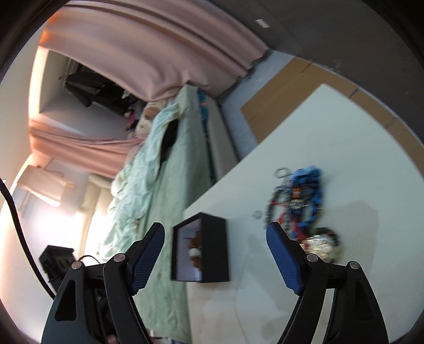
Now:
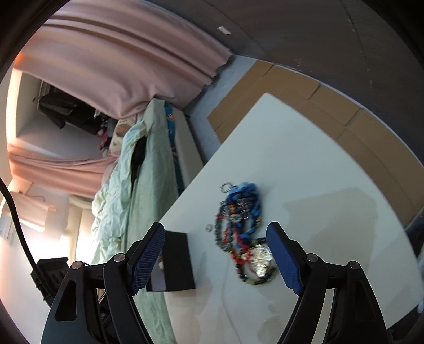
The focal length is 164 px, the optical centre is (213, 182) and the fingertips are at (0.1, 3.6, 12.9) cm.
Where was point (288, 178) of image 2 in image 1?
[351, 168]
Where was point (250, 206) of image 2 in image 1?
[311, 193]
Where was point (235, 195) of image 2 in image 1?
[303, 178]
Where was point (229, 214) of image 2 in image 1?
[290, 199]
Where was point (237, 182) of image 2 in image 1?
[299, 167]
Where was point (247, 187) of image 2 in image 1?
[314, 171]
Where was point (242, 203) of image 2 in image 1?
[305, 189]
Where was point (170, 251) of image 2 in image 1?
[208, 236]
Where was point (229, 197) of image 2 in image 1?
[295, 179]
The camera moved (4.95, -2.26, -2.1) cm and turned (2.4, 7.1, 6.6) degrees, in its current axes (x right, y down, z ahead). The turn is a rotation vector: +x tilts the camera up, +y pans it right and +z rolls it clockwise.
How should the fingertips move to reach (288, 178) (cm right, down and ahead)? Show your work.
Match in image 1: (351, 168)
Lens distortion: too large to triangulate
Estimated depth ≈ 17.8 cm
Right of the camera ≈ 8.8 cm
Down from the camera ≈ -0.4 cm
From the fingertips = (right, down, depth) - fingertips = (8.8, -0.4, 17.8) - (0.1, 3.6, 12.9) = (8.7, -4.0, 4.9) cm
Between the fingers? no
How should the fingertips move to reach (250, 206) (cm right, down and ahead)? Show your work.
Match in image 1: (311, 193)
Lens distortion: too large to triangulate
Estimated depth ≈ 19.7 cm
Right of the camera = (x - centre x) × depth / focal length = (250 - 213) × 19.7 / 164 = 4.4 cm
Down from the camera = (y - centre y) × depth / focal length = (206 - 182) × 19.7 / 164 = 2.9 cm
From the fingertips = (right, down, depth) - fingertips = (4.4, 2.9, 19.7) - (0.1, 3.6, 12.9) = (4.3, -0.7, 6.8) cm
Between the fingers? no
